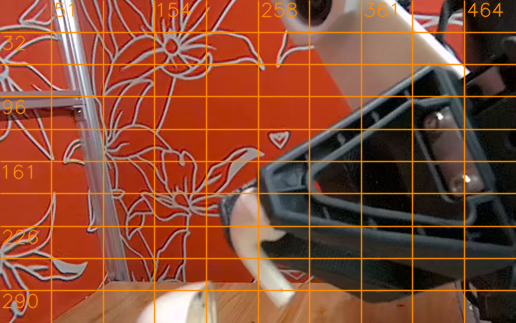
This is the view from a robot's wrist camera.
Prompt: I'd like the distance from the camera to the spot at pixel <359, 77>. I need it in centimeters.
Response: 18.6 centimeters

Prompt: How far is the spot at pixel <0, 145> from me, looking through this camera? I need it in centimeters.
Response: 74.5 centimeters

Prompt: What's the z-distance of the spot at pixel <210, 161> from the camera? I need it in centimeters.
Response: 86.1 centimeters

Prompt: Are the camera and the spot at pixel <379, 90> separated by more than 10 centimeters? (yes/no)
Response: Yes

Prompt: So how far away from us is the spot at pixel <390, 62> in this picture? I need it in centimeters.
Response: 17.5 centimeters

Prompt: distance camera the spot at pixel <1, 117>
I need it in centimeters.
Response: 75.1 centimeters

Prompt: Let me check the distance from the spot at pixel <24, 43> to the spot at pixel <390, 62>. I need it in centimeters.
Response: 83.6 centimeters

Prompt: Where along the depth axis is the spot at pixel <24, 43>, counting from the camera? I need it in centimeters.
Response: 81.4 centimeters

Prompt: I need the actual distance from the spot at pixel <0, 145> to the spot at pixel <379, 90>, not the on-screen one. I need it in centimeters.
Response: 76.7 centimeters

